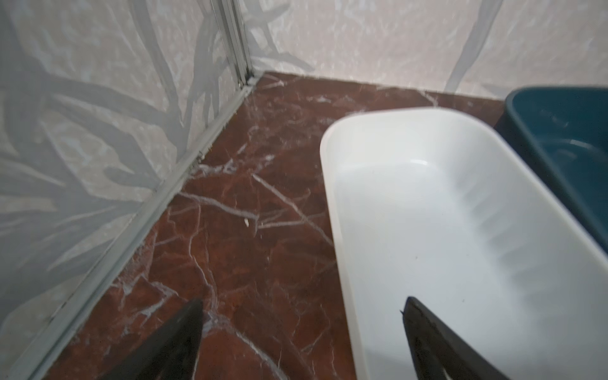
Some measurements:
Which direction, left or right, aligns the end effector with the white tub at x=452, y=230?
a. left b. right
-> b
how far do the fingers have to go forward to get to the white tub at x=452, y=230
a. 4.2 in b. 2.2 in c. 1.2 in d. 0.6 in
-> a
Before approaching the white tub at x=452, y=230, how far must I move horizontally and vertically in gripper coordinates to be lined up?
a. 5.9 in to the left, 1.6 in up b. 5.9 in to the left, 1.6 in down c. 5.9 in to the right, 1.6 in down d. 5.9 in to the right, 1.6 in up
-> c
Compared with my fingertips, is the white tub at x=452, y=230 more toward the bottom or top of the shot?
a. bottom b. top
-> b
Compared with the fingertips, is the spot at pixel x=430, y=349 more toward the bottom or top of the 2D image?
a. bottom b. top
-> a
